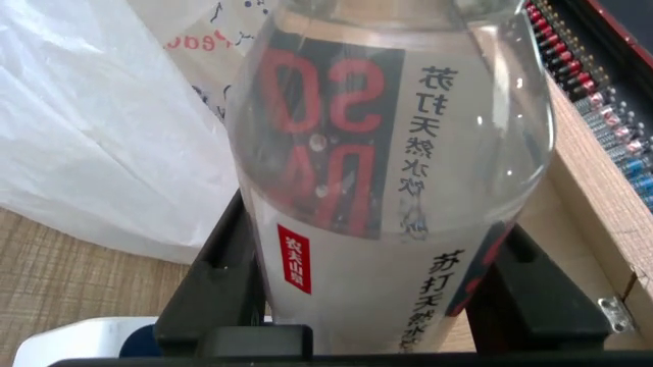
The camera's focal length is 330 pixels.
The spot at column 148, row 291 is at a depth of 18.9 centimeters.
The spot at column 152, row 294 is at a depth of 19.1 centimeters.
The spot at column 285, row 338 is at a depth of 6.2 centimeters.
